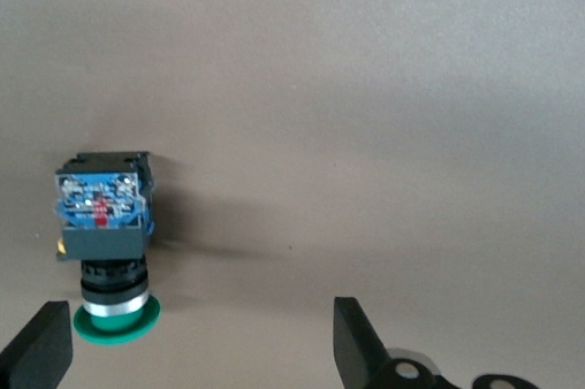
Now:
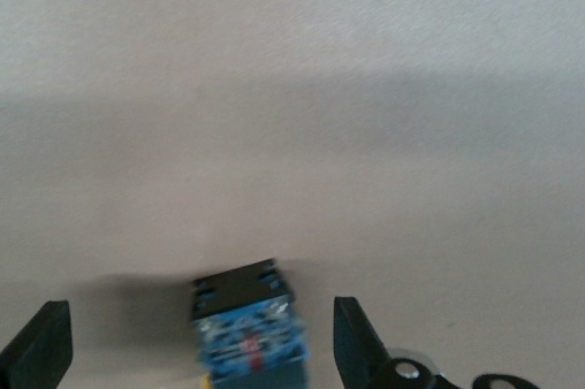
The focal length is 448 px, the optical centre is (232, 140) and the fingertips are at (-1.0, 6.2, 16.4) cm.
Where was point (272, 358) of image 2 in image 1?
[115, 221]
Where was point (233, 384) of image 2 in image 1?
[79, 234]
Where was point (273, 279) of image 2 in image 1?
[134, 161]
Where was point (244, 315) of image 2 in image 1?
[99, 180]
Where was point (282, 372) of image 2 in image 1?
[122, 235]
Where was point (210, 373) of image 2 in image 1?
[62, 221]
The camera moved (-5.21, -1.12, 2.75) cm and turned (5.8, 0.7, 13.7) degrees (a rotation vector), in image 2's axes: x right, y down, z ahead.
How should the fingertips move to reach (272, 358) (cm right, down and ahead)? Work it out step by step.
In image 1: (115, 221)
Lens distortion: small
With the camera's turn undone = (115, 221) rotated by (-5.8, -0.7, -13.7) degrees = (135, 296)
Disparity in x = 135 - 272 = -137 px
Pixels from centre = 135 - 232 = -97 px
Depth = (focal length * move right - pixels from centre * move ahead) / disparity = (448 * (-5.21) - (-97) * 2.75) / (-137) = (-2334.08 - (-266.75)) / (-137) = -2067.33 / (-137) = 15.1 cm
Right of the camera = (x - centre x) * depth / focal length = (272 - 232) * 15.1 / 448 = 1.3 cm
Down from the camera = (y - centre y) * depth / focal length = (358 - 140) * 15.1 / 448 = 7.3 cm
From the fingertips = (right, down, depth) - fingertips = (1.3, 7.3, 15.1) - (-1.0, 6.2, 16.4) = (2.3, 1.1, -1.3) cm
Between the fingers? maybe
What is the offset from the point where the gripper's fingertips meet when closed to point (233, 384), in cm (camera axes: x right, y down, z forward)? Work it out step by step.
In image 1: (79, 234)
Lens distortion: small
With the camera's turn undone = (79, 234) rotated by (-5.8, -0.7, -13.7) degrees = (101, 319)
Disparity in x = 101 - 233 = -132 px
Pixels from centre = 101 - 232 = -131 px
Depth = (focal length * move right - pixels from centre * move ahead) / disparity = (448 * (-5.21) - (-131) * 2.75) / (-132) = (-2334.08 - (-360.25)) / (-132) = -1973.83 / (-132) = 15.0 cm
Right of the camera = (x - centre x) * depth / focal length = (233 - 232) * 15.0 / 448 = 0.0 cm
Down from the camera = (y - centre y) * depth / focal length = (384 - 140) * 15.0 / 448 = 8.2 cm
From the fingertips = (right, down, depth) - fingertips = (0.0, 8.2, 15.0) - (-1.0, 6.2, 16.4) = (1.0, 2.0, -1.4) cm
Between the fingers? no
